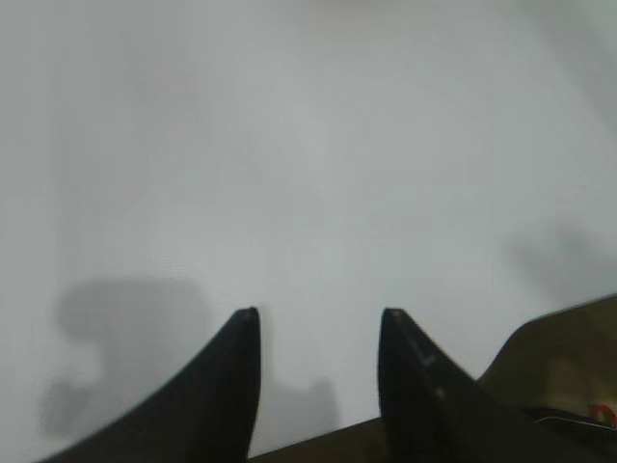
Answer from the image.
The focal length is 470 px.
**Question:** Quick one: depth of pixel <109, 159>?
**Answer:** about 31.5 cm

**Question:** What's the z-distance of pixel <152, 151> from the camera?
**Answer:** about 31.8 cm

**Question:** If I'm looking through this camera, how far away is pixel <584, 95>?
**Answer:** about 33.3 cm

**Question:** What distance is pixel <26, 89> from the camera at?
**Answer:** about 34.2 cm

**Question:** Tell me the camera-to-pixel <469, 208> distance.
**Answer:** about 29.6 cm

